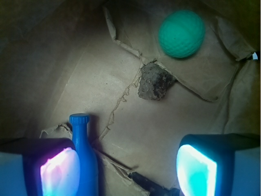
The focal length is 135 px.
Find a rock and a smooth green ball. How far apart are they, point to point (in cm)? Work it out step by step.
Rock: at (154, 81), depth ≈ 10.7 cm
Smooth green ball: at (182, 34), depth ≈ 10.6 cm
Difference across the image ≈ 4.5 cm
Depth difference = 10.7 − 10.6 = 0.1 cm
Total distance = √(difference across the image² + depth difference²) = √(4.5² + 0.1²) = 4.5 cm
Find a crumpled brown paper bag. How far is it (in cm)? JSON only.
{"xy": [81, 81], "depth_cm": 14.7}
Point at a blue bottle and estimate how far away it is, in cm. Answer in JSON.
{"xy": [84, 155], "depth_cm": 12.0}
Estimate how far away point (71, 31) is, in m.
0.14
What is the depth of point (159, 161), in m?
0.14
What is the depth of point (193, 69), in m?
0.13
